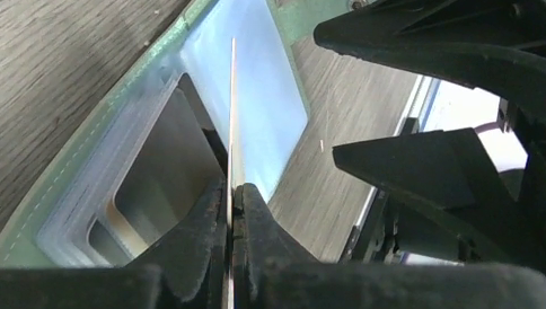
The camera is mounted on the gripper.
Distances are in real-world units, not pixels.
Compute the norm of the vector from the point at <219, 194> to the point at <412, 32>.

Approximately 114mm

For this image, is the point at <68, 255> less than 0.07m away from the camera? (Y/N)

N

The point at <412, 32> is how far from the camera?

Approximately 197mm

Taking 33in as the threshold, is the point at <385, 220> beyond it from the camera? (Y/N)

N

